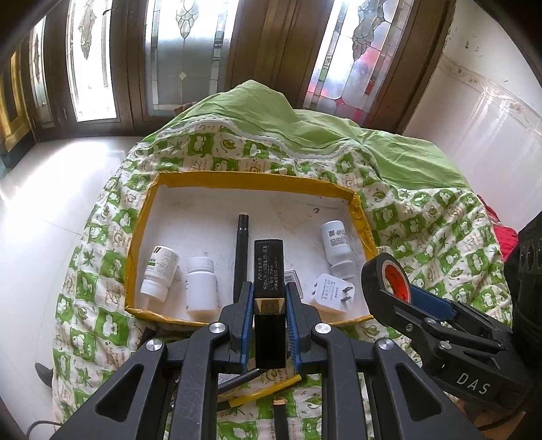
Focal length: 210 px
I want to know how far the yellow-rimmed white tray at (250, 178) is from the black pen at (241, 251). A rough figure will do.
101 millimetres

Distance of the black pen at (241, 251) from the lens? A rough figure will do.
249 millimetres

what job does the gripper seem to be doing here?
It seems to be moving a slim black object into or out of the tray.

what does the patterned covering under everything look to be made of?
Fabric, probably cotton

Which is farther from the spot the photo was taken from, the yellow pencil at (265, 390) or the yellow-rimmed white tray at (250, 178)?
the yellow-rimmed white tray

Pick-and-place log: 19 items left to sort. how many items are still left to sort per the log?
There are 19 items left to sort.

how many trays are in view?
There is one tray.

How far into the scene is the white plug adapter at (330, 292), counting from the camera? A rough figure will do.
229 millimetres

